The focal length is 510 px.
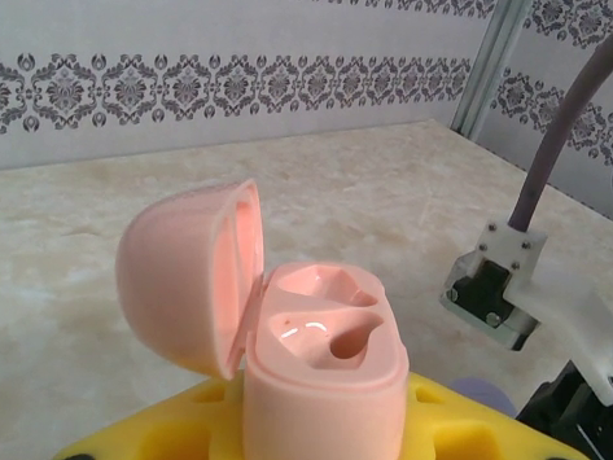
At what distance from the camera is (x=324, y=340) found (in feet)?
0.243

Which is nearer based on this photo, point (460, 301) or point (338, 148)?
point (460, 301)

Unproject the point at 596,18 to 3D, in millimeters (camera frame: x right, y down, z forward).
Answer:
(402, -293, 686)

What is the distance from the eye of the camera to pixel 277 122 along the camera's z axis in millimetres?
631

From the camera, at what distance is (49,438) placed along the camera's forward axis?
0.269 meters

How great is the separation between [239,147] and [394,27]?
0.266 metres

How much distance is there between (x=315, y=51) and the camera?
605 mm

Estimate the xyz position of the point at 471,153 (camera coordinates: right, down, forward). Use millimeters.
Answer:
(241, -112, 741)

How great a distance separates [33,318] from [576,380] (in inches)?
12.28

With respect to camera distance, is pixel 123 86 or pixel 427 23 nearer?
pixel 123 86

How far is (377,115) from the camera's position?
740mm

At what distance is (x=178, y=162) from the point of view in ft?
1.761

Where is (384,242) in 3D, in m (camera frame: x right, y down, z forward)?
(0.075, 0.012, 0.491)

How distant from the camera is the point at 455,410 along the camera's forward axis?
0.237 feet

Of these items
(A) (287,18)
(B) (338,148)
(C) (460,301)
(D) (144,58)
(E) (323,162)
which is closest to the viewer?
(C) (460,301)

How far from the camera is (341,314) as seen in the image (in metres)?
0.075

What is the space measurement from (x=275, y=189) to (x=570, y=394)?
0.377 metres

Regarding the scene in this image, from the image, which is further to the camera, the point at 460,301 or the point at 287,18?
the point at 287,18

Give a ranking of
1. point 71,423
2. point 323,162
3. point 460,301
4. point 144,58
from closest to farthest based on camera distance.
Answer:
1. point 460,301
2. point 71,423
3. point 144,58
4. point 323,162

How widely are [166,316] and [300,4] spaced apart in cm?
55.8

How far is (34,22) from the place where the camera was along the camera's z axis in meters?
0.412

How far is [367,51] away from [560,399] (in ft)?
1.808

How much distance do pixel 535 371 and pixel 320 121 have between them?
0.413m
